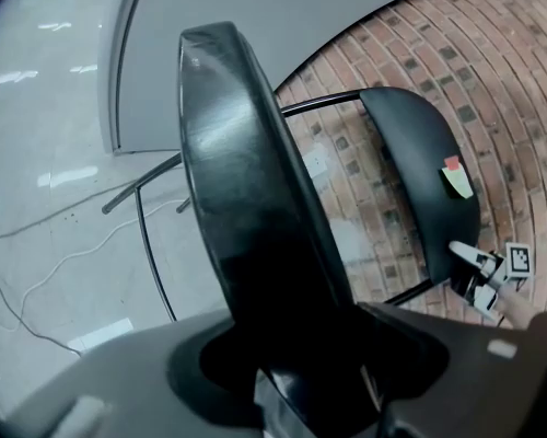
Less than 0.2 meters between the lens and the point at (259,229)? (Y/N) Y
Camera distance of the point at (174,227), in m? 0.601 meters
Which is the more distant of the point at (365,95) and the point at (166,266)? the point at (166,266)
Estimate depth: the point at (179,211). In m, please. 0.621 meters
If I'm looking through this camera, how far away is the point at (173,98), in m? 0.427 meters
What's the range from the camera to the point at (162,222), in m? 0.578 meters
